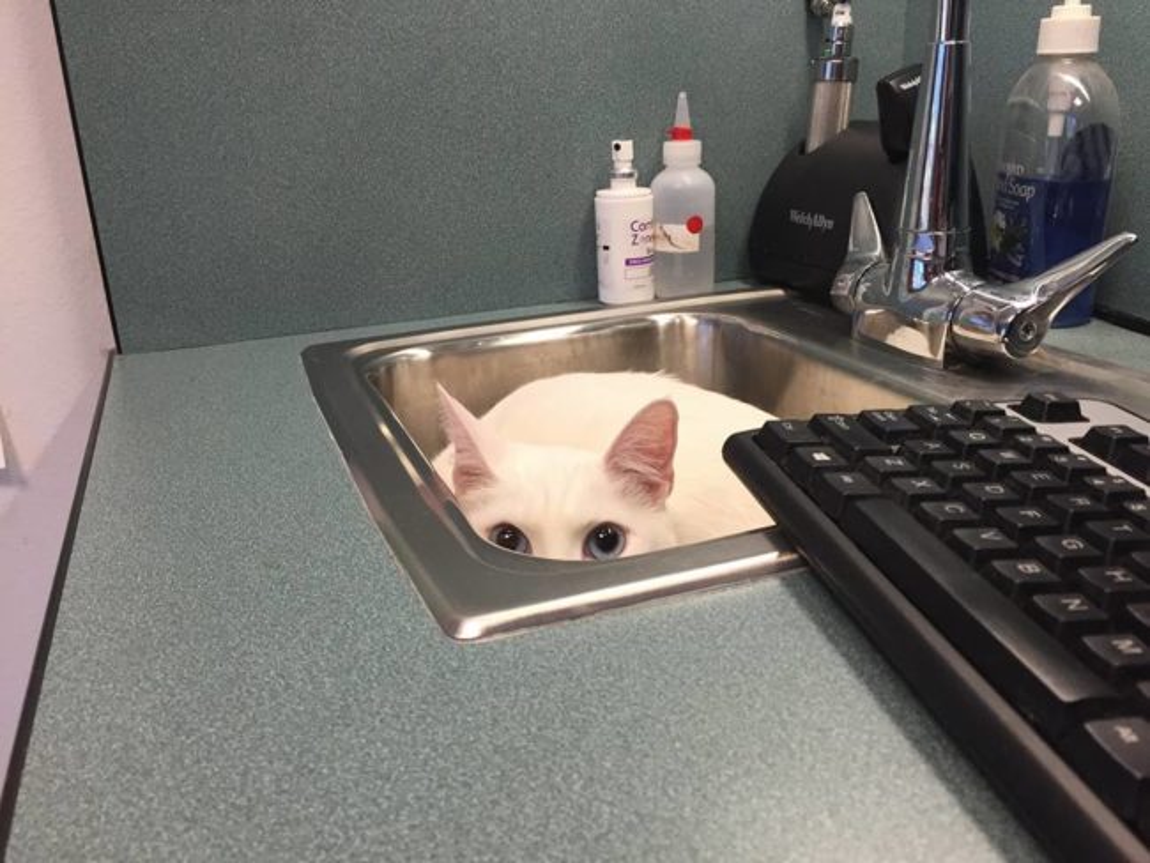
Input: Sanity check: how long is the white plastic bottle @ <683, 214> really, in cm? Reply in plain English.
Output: The longest visible dimension of the white plastic bottle @ <683, 214> is 19.0 centimetres.
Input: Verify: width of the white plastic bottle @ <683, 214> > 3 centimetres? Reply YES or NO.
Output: YES.
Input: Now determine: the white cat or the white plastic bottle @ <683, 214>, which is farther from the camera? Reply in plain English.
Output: Between the white cat and the white plastic bottle @ <683, 214>, the object deeper in the scene is the white plastic bottle.
